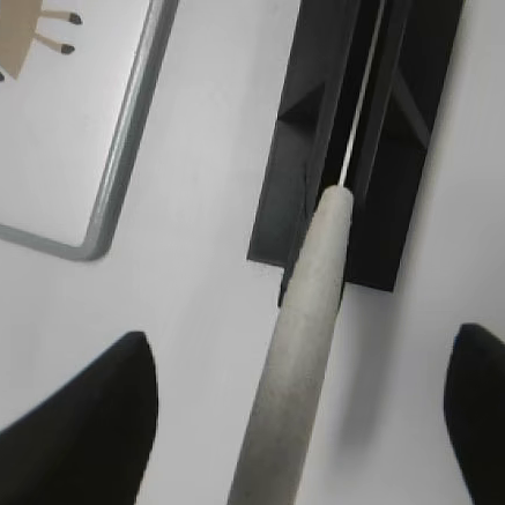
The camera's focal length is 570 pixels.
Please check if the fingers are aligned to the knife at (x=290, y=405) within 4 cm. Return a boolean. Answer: true
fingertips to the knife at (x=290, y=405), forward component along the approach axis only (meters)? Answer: 0.025
